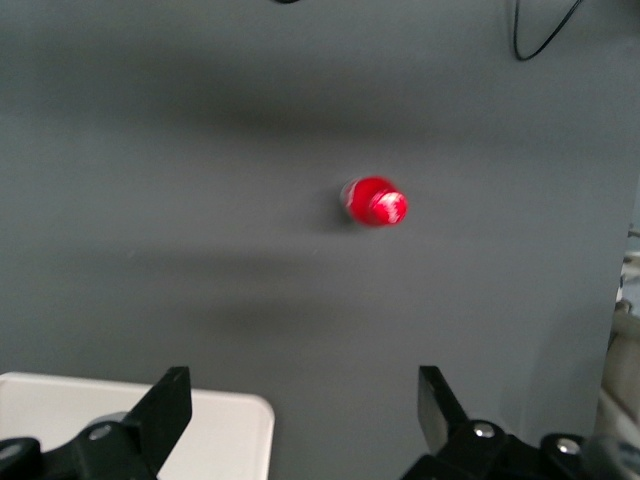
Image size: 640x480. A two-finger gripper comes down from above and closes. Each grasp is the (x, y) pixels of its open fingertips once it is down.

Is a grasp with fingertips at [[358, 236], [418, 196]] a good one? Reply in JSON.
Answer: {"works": true}

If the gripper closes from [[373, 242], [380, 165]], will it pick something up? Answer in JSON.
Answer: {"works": true}

